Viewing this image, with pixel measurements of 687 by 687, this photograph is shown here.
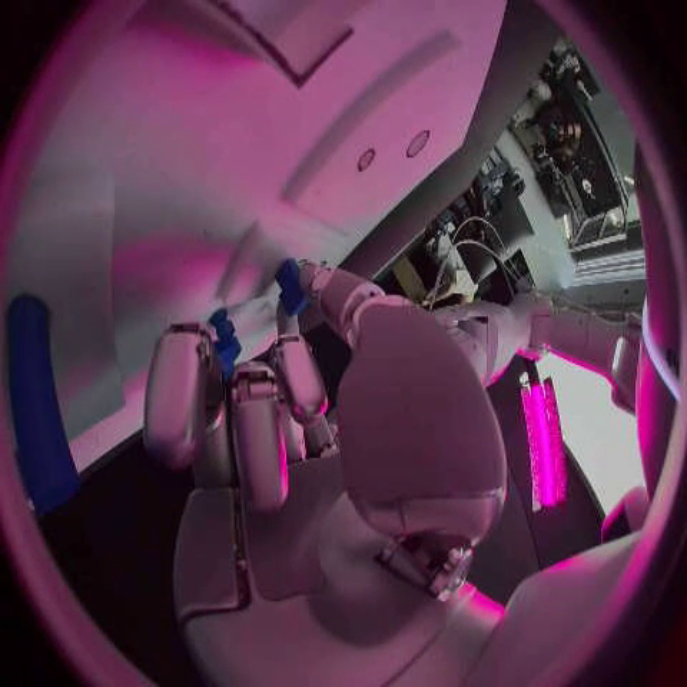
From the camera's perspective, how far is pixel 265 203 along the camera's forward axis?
80 mm

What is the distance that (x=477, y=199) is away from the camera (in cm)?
46.3

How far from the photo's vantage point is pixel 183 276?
2.93 inches

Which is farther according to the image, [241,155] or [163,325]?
[163,325]

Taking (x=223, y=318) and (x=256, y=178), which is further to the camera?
(x=223, y=318)

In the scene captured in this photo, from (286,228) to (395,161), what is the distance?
3.28 inches

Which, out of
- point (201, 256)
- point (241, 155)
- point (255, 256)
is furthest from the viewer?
point (255, 256)

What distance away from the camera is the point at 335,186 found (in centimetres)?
9.5

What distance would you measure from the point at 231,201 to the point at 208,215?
0.035ft

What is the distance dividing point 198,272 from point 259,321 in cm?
12.3

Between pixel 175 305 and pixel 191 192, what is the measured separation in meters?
0.056

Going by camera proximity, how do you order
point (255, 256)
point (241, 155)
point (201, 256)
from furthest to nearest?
point (255, 256), point (201, 256), point (241, 155)

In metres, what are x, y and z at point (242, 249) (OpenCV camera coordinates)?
(-0.052, -0.041, 0.093)

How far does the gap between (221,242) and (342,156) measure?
6.7 cm

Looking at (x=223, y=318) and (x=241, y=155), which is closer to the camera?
(x=241, y=155)

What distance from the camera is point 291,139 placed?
2.35 inches

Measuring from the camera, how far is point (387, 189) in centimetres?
13.9

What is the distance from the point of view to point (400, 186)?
0.491ft

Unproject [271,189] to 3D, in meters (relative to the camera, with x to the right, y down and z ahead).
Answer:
(-0.030, -0.057, 0.075)

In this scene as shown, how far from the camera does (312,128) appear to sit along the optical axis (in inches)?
2.39

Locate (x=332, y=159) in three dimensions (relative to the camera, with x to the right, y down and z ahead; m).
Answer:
(-0.002, -0.069, 0.075)

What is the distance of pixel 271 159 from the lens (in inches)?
2.45
